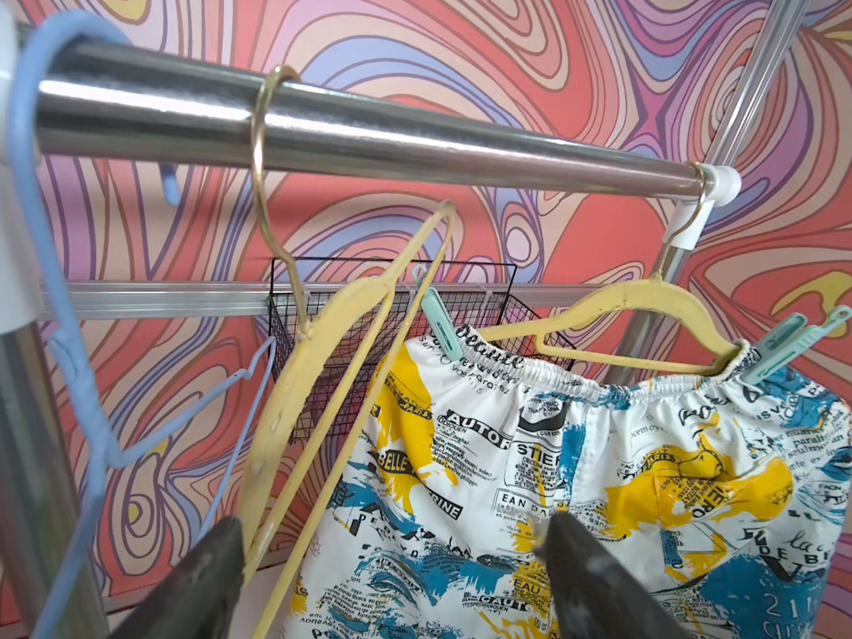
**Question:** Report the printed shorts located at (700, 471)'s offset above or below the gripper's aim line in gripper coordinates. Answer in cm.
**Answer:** down: 16.8 cm

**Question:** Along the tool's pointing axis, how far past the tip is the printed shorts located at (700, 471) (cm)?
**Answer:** about 17.5 cm

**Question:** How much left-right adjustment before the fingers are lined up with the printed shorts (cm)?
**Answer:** right: 24.7 cm

